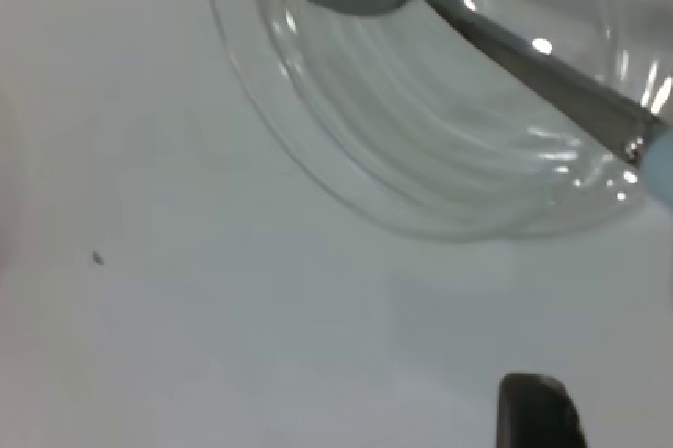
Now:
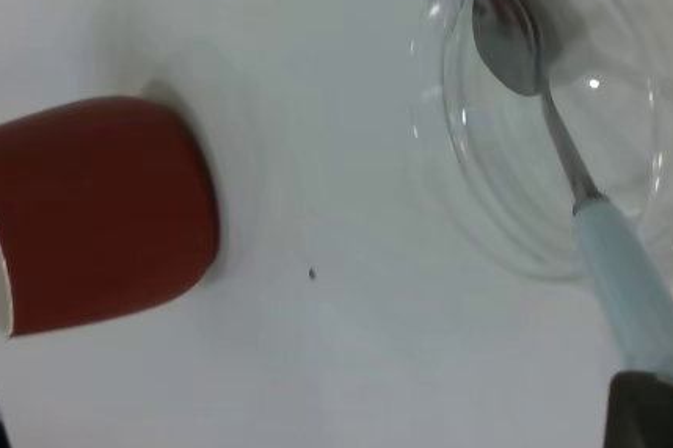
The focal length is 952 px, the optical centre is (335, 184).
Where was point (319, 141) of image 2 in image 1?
[78, 95]
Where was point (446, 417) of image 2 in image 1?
[290, 409]
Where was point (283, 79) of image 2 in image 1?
[16, 20]
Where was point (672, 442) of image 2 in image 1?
on the gripper
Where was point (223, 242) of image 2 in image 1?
out of view
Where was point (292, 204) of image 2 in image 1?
[58, 178]
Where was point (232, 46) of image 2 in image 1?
out of view
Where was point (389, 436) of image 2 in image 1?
[225, 437]
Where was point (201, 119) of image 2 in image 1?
out of view
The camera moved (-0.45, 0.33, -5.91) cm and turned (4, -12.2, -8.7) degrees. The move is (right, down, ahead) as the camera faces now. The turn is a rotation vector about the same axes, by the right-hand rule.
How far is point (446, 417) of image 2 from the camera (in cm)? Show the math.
Match in image 1: (290, 409)
Lens distortion: small
With the camera's turn undone = (290, 409) rotated by (-4, 12.2, 8.7) degrees = (455, 489)
Shift in y = 489 - 417 = 72 px
Pixels from centre = 489 - 184 = 305 px
Depth = (focal length * move down - pixels from centre * move ahead) / shift = (952 * 0.33 - 305 * (-5.91)) / 72 = (314.16 - (-1802.55)) / 72 = 2116.71 / 72 = 29.4 cm
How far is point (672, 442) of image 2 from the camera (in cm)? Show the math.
Match in image 1: it moves with the camera, so can't triangulate
Depth ~ 10.3 cm
